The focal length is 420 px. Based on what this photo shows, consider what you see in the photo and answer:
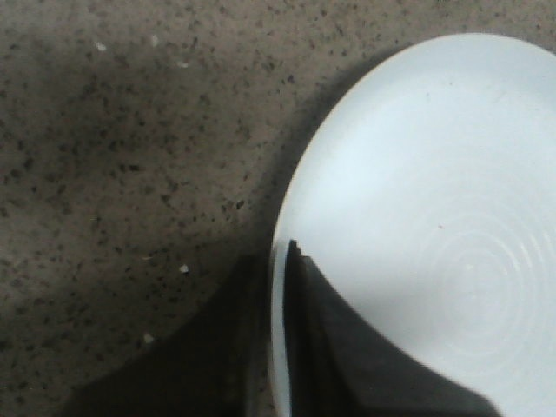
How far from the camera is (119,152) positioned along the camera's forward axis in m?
0.125

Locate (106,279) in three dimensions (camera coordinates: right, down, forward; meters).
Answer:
(-0.048, 0.025, 0.120)

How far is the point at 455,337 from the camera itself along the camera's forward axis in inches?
6.29

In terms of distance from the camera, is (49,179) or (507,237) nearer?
(49,179)

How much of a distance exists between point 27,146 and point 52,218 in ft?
0.068

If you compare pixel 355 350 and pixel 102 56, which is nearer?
pixel 355 350

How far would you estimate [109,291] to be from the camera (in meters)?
0.119

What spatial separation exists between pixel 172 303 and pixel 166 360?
59mm

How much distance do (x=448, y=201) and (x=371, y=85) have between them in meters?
0.055

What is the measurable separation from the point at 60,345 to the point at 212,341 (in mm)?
62

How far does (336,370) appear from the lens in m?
0.069

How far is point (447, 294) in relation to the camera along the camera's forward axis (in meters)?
0.161

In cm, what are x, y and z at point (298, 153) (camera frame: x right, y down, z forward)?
(0.7, -1.2, 14.5)

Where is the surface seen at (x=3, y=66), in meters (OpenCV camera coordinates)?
(-0.075, -0.033, 0.117)

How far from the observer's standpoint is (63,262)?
0.382 ft

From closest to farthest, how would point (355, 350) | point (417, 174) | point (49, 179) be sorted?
point (355, 350) → point (49, 179) → point (417, 174)

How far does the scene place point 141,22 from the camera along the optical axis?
131 mm

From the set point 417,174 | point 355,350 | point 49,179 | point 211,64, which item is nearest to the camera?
point 355,350

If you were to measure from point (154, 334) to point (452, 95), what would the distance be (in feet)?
0.447

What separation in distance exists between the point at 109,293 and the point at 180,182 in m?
0.037

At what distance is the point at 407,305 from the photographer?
6.08 inches

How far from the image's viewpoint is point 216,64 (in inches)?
5.45

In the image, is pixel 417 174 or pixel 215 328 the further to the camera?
pixel 417 174
